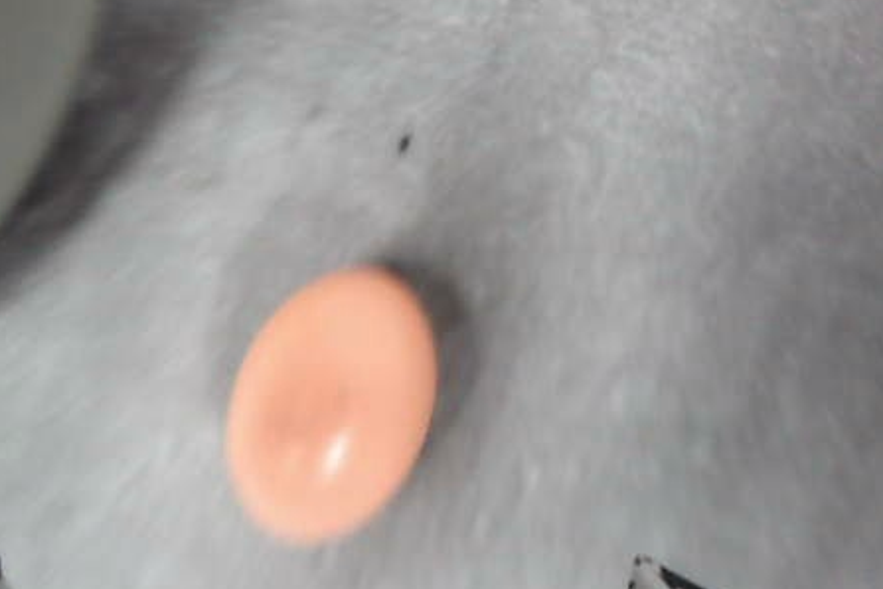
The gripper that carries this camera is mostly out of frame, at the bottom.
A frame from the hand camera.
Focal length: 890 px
Q: How far is the brown egg from the tool's pointing line, up or down, in the wrist camera image, in inches? Return JSON. Use signs: + is down.
A: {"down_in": -0.2}
Q: how far ahead along the gripper direction is the brown egg
Measure in inches. Return JSON.
A: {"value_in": 2.1}
